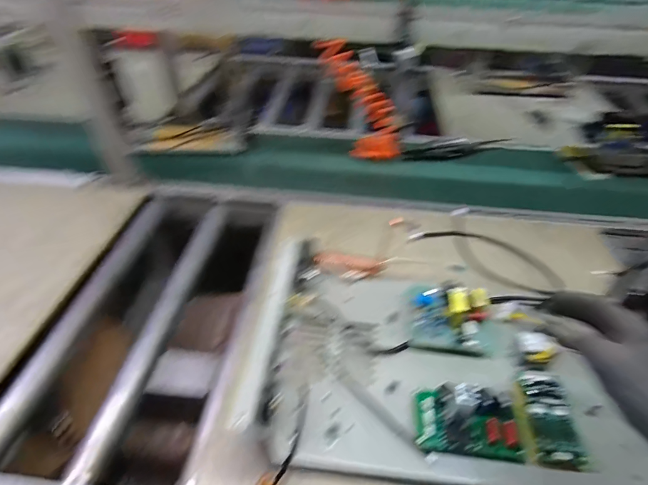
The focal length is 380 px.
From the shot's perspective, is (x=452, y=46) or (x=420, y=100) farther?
(x=420, y=100)

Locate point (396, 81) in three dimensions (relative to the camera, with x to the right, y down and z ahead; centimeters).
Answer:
(15.0, -33.0, 77.6)

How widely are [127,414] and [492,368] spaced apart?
548 mm

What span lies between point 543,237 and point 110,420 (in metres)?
0.887

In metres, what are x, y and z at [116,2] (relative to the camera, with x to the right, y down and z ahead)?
(-0.492, -0.574, 0.931)

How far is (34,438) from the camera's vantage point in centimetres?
72.8

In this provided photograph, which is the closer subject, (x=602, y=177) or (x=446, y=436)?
(x=446, y=436)

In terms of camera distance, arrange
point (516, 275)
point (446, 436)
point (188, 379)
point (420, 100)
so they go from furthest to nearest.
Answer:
point (420, 100)
point (188, 379)
point (516, 275)
point (446, 436)

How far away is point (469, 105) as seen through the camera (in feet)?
4.433

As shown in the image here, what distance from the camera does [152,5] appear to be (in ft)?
3.129

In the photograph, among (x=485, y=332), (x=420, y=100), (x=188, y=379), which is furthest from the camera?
(x=420, y=100)

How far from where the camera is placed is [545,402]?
1.611 ft

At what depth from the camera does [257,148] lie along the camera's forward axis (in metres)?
1.062

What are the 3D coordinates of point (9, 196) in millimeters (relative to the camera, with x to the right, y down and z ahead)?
(-725, -106, 910)

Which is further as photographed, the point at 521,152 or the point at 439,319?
the point at 521,152

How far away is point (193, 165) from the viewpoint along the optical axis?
1007mm

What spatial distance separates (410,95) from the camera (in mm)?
811

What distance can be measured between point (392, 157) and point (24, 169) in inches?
36.11

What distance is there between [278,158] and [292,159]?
0.040m

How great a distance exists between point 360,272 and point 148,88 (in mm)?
841

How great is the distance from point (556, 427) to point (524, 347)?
105 millimetres

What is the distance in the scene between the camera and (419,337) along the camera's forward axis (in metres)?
0.568

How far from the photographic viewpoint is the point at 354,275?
673 millimetres
